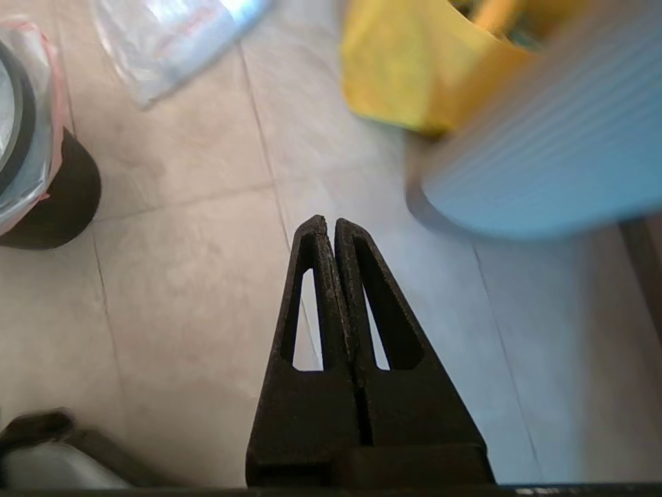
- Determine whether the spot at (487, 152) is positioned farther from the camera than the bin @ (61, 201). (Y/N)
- N.
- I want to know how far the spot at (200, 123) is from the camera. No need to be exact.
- 29 in.
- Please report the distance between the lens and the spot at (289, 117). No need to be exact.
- 29 in.
